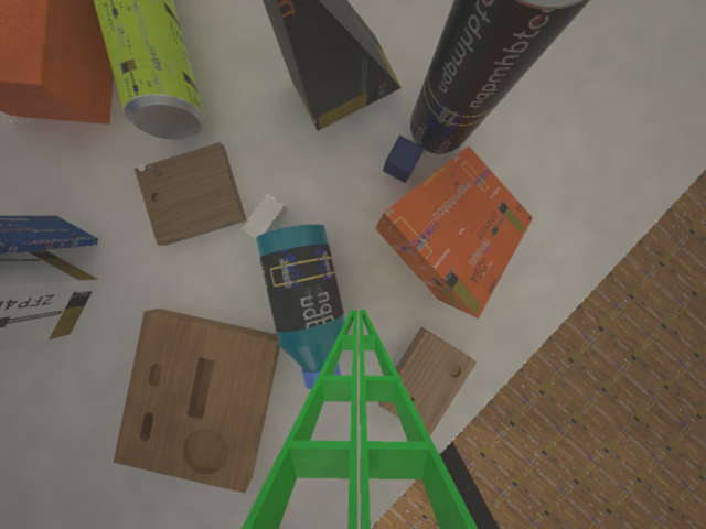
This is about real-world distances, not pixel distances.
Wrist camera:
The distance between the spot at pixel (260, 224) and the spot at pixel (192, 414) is 17.7 cm.
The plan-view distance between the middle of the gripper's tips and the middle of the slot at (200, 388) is 15.5 cm.
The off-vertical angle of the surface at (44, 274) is 0 degrees.
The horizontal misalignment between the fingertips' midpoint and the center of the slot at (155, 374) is 18.7 cm.
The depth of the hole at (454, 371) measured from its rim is 0.4 cm.
